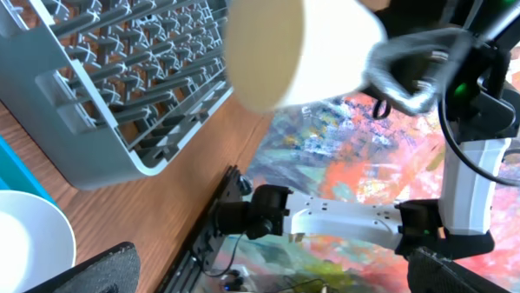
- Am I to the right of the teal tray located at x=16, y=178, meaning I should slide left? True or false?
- true
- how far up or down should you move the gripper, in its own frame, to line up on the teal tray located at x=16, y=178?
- 6.5 centimeters down
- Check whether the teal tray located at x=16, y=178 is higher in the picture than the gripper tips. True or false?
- true
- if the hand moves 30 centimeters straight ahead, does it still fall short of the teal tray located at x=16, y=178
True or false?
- false
